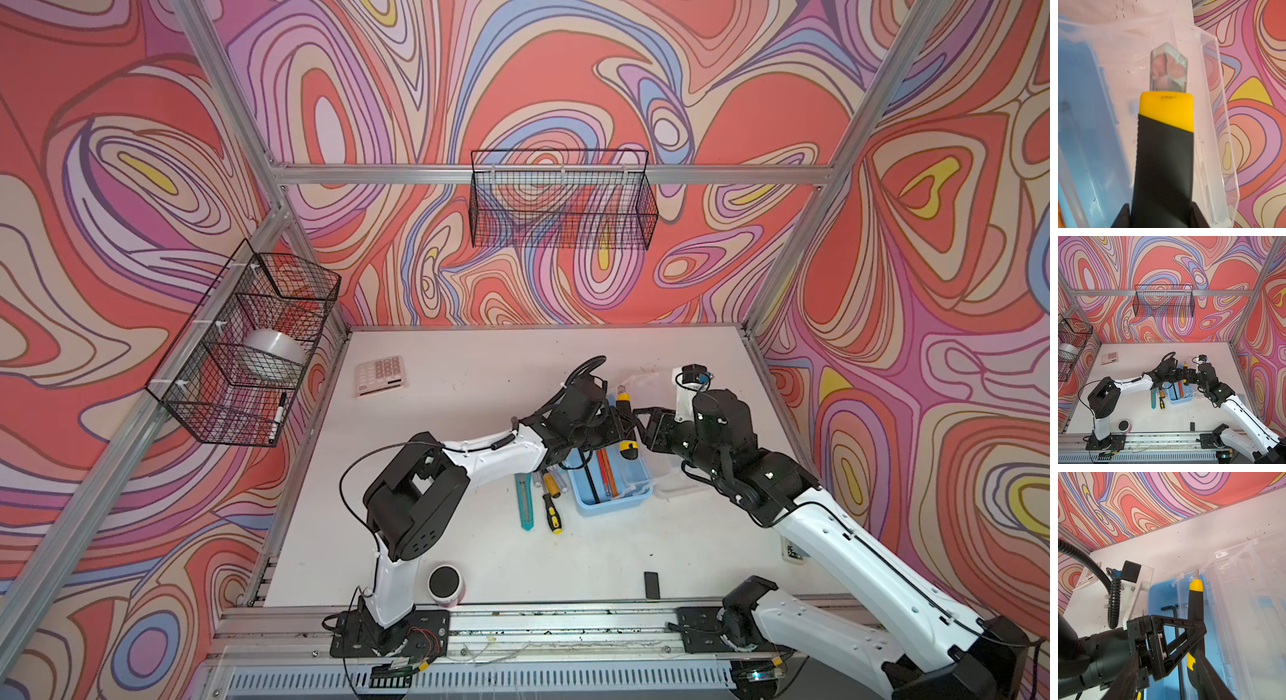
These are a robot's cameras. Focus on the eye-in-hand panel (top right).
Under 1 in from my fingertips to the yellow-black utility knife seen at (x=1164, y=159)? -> No
